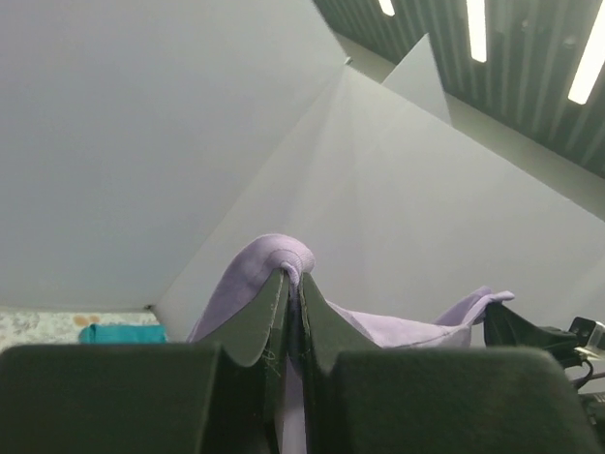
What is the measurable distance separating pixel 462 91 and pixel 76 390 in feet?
14.352

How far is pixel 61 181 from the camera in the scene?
2.441 ft

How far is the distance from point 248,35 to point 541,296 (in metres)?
0.823

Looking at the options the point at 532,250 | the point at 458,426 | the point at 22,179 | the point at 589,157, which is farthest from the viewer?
the point at 589,157

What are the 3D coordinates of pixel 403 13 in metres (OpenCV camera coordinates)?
(0.918, -1.952, 3.474)

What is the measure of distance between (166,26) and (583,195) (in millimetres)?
4005

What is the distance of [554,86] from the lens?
3.134 m

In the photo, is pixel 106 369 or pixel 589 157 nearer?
pixel 106 369

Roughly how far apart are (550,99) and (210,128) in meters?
3.407

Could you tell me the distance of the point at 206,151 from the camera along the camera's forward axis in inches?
37.55

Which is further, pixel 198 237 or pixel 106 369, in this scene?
pixel 198 237

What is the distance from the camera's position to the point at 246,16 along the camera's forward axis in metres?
0.796

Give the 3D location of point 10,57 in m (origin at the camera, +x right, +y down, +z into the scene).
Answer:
(-0.448, -0.260, 0.569)

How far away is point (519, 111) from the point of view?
141.61 inches

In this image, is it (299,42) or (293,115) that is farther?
(293,115)

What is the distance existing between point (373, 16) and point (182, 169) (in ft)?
11.712

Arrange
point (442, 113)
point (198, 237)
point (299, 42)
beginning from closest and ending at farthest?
point (299, 42) → point (198, 237) → point (442, 113)

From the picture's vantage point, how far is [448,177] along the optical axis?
89.8 centimetres

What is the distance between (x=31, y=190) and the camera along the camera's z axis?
713 mm

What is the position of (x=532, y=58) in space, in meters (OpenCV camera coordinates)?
(1.845, -1.348, 3.059)

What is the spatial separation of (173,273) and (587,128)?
3628 millimetres

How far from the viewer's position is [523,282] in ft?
2.578

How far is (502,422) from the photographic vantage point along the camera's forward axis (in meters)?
0.030
